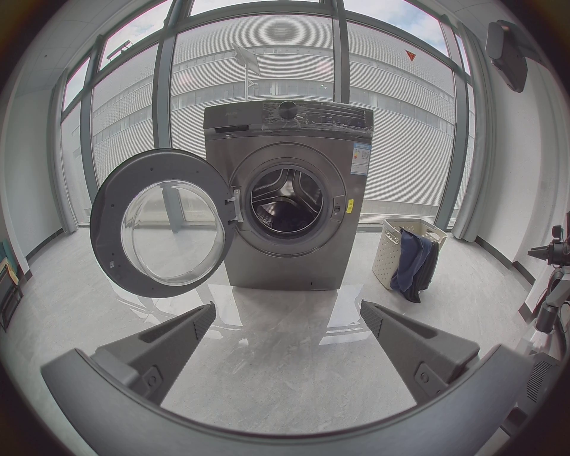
### Depth check: which is nearer the camera, the spot at (405, 209) or the spot at (299, 99)?
[A] the spot at (405, 209)
[B] the spot at (299, 99)
[B] the spot at (299, 99)

### Find the distance between the spot at (193, 271) and the camera.
[A] 777 millimetres
[B] 440 millimetres
[B] 440 millimetres

### For the log: distance between the spot at (405, 209) and the spot at (212, 232)?
[A] 3009 millimetres
[B] 1812 millimetres
[B] 1812 millimetres

